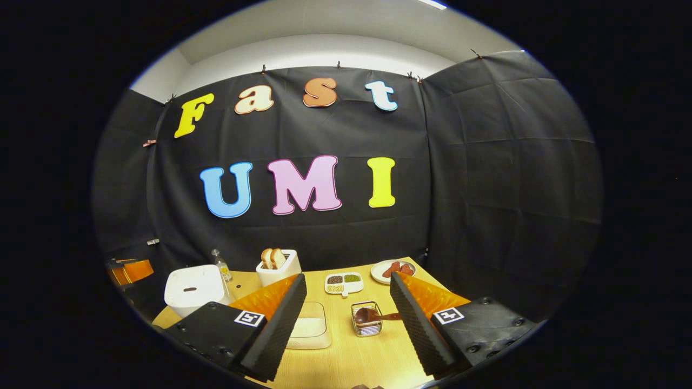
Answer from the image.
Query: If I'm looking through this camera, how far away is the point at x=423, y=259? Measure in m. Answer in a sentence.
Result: It's 1.036 metres away.
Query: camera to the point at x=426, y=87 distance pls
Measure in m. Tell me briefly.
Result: Looks like 0.972 metres.
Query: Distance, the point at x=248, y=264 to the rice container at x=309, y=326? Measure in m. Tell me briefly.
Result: Straight line: 0.583 metres.
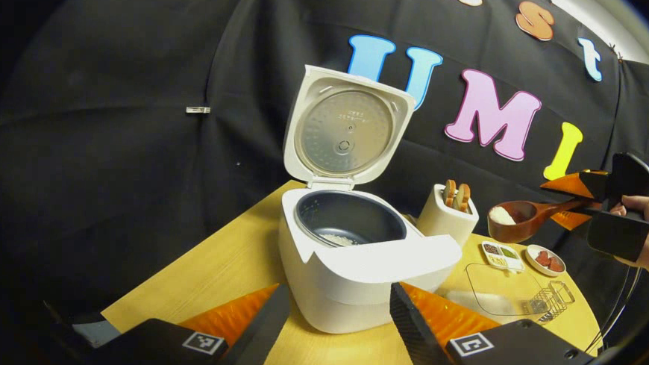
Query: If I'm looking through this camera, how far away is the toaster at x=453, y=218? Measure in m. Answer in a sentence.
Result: It's 0.494 metres away.
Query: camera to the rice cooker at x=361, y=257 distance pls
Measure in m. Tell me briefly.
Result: Looks like 0.251 metres.
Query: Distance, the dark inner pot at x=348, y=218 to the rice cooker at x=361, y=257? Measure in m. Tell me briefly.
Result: Straight line: 0.254 metres.
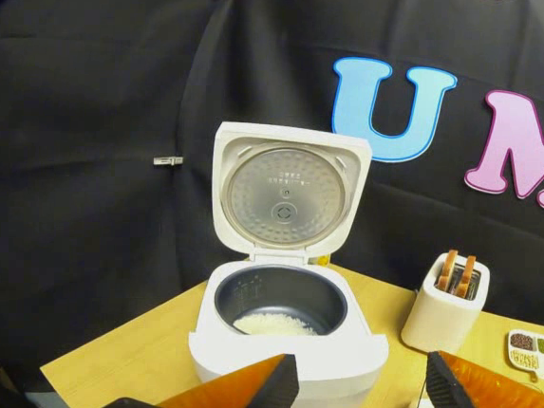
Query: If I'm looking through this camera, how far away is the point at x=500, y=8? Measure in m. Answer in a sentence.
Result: It's 0.452 metres away.
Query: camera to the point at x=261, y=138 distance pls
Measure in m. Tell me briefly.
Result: Looks like 0.422 metres.
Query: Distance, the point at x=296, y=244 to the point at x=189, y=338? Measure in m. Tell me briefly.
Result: Straight line: 0.280 metres.
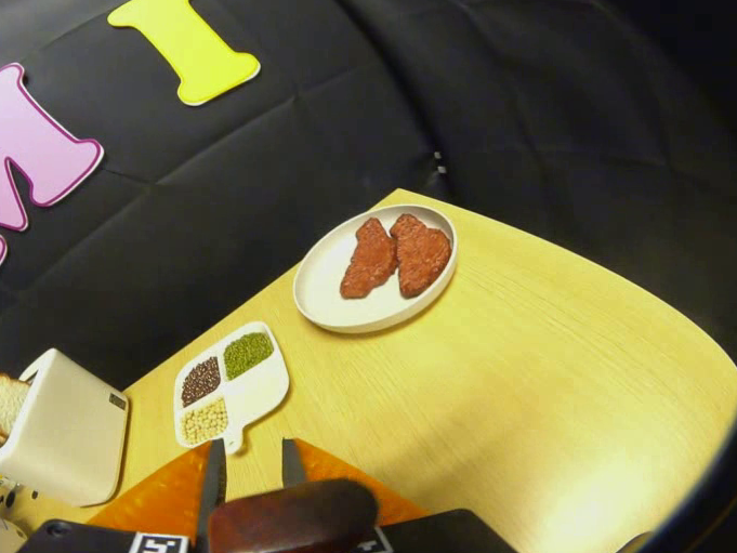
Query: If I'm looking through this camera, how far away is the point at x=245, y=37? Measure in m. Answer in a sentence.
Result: It's 0.445 metres away.
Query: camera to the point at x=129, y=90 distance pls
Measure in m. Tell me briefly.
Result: Looks like 0.372 metres.
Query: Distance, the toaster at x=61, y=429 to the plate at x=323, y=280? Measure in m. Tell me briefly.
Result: Straight line: 0.386 metres.
